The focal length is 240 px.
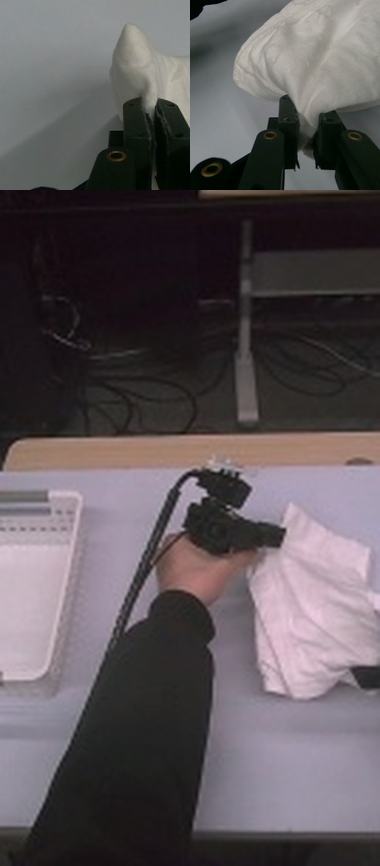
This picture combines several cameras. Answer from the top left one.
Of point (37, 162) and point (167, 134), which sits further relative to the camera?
point (37, 162)

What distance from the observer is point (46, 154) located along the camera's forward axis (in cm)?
15.1

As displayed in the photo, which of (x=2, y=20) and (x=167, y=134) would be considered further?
(x=2, y=20)

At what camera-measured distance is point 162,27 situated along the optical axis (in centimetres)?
24.0

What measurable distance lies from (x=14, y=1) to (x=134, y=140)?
18.4cm

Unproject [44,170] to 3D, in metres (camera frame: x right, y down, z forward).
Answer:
(-0.030, 0.045, 0.146)

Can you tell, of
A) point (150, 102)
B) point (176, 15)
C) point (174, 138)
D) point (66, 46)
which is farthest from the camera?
point (176, 15)

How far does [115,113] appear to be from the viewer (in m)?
0.176

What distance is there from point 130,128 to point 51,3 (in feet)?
0.578

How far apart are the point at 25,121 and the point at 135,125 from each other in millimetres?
96

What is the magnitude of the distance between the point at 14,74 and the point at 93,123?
6.6 centimetres

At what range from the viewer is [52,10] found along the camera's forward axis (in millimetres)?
218

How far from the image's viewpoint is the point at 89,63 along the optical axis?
19.6 centimetres

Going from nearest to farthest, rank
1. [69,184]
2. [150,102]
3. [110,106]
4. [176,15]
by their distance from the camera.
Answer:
[150,102] < [69,184] < [110,106] < [176,15]

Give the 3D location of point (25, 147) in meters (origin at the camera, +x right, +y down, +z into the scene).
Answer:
(-0.041, 0.032, 0.151)

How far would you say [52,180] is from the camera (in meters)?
0.144

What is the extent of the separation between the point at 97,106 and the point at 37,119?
0.042m

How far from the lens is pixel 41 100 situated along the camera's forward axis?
170 mm

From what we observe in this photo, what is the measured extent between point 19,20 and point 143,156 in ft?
0.556

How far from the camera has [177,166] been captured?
7.3cm

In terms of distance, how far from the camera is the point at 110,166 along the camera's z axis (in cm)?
6.6

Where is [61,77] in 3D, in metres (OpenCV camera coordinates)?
(-0.024, -0.013, 0.183)

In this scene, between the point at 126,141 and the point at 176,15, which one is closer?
the point at 126,141
